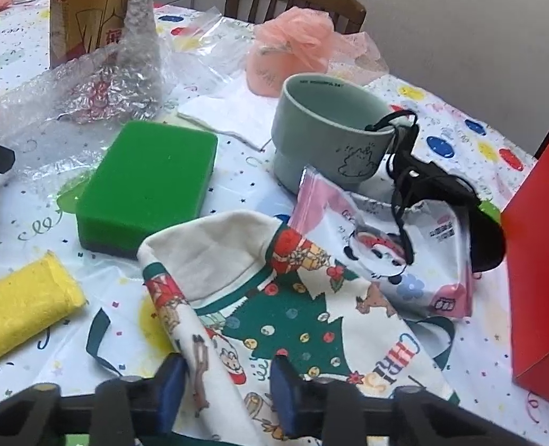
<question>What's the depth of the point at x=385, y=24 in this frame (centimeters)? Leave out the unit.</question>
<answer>105.5</answer>
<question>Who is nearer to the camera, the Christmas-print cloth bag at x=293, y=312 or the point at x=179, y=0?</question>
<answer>Christmas-print cloth bag at x=293, y=312</answer>
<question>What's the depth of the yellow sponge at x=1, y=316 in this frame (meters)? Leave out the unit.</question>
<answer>0.154</answer>
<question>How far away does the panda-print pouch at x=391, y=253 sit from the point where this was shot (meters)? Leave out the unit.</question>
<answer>0.232</answer>
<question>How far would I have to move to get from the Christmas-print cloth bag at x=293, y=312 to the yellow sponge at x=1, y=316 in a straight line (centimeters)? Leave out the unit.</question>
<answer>15.1</answer>
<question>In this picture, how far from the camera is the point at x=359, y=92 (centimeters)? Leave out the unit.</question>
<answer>29.3</answer>
